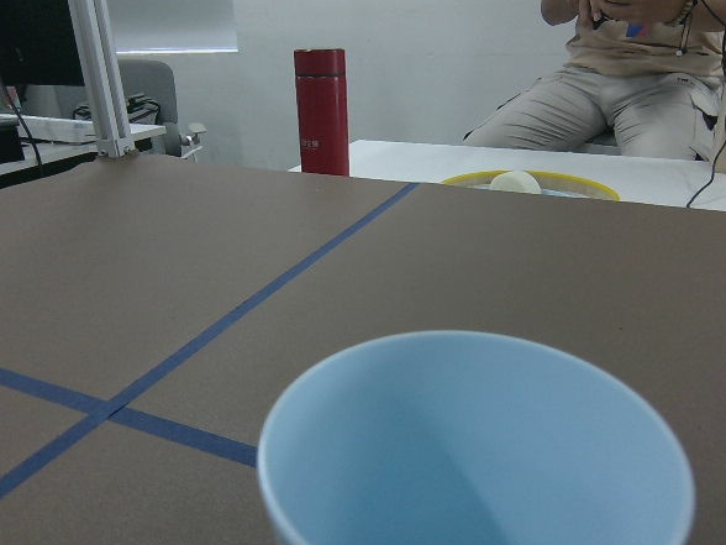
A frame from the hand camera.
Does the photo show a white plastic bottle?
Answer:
No
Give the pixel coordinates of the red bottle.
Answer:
(320, 109)
